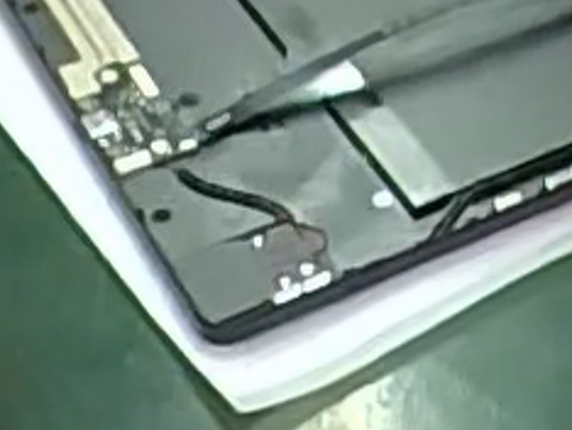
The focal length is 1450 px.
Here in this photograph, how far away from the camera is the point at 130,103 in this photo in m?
0.369

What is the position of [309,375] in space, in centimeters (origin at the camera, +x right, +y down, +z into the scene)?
(0.5, 3.4, 30.6)

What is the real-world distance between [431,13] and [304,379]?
0.116m

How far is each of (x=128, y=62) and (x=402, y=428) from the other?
136mm

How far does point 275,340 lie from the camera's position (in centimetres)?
31.1

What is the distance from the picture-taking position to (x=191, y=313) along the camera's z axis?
318 mm

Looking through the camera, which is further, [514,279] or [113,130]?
[113,130]

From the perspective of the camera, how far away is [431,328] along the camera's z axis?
1.036 ft

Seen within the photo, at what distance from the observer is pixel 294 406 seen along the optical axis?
0.303m

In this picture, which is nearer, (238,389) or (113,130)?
(238,389)

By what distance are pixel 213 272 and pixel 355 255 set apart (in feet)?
0.107

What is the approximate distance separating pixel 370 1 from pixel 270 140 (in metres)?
0.054

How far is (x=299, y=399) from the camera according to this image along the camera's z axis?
0.996ft

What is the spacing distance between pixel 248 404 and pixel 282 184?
0.205 feet

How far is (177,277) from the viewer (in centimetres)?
32.3

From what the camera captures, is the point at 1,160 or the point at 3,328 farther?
the point at 1,160

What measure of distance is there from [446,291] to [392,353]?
0.020 m

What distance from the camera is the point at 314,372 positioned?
30.6 centimetres

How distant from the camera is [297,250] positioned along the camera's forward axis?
0.329 m

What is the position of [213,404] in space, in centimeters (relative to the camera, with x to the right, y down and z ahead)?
(-1.5, 3.9, 30.4)

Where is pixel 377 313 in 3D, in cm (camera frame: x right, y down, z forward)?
(2.0, 2.2, 31.8)
